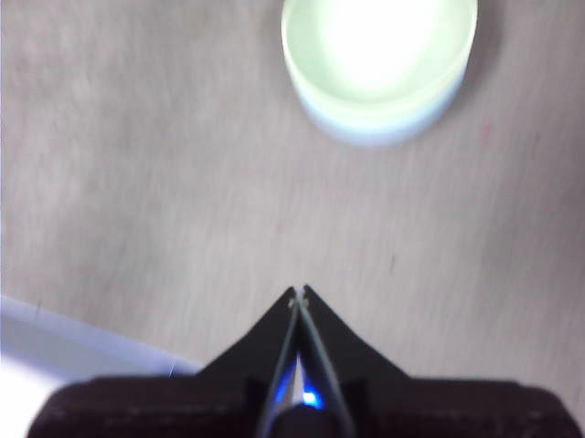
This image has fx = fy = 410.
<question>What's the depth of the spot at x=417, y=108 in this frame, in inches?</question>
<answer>11.4 in from the camera.</answer>
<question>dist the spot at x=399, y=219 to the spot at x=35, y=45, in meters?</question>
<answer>I'd say 0.476 m.</answer>
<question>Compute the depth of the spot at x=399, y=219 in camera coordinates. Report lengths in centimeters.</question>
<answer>35.0 cm.</answer>
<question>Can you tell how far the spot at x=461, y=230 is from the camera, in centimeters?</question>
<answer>33.7 cm or so.</answer>
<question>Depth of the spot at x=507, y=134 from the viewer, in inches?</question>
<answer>I'd estimate 13.6 in.</answer>
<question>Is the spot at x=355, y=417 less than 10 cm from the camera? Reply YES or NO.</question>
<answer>YES.</answer>
